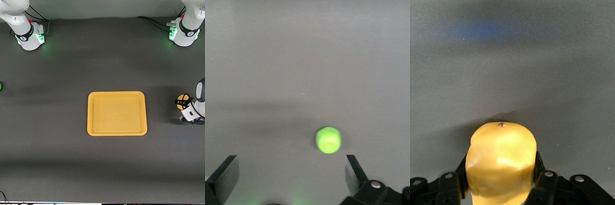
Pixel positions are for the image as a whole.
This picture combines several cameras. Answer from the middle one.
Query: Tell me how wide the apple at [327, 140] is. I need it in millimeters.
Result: 80 mm
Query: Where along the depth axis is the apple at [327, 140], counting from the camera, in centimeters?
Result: 52.2 cm
